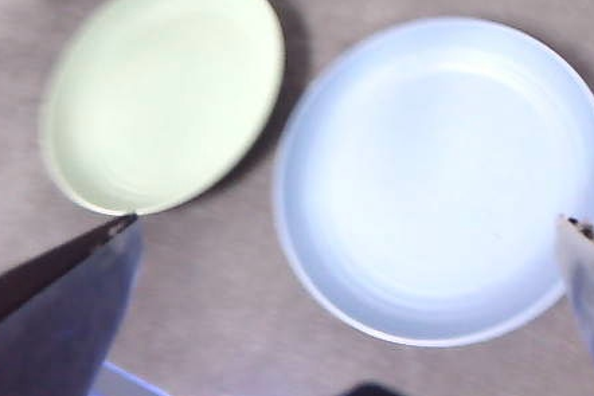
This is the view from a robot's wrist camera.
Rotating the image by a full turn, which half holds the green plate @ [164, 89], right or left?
left

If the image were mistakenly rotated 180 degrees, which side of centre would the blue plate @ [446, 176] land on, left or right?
left

